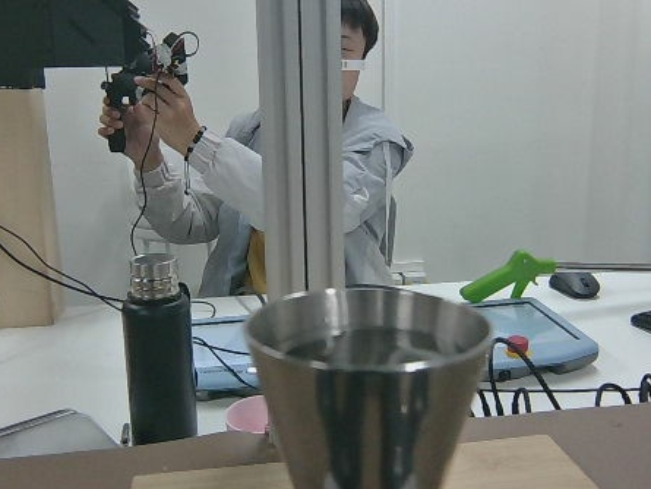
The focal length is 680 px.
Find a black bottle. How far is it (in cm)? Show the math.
Pixel: (155, 312)
Edges: (126, 350), (192, 345)
Span in pixels = √((192 - 126)² + (350 - 345)²) = 66 px
Physical span ≈ 6.7 cm
Depth = focal length · physical span / span in pixels = 680 · 6.7 / 66 = 69.0 cm
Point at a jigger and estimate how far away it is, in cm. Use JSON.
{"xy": [369, 371], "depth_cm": 15.0}
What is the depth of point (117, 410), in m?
0.852
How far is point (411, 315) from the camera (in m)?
0.224
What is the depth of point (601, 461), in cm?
53.9
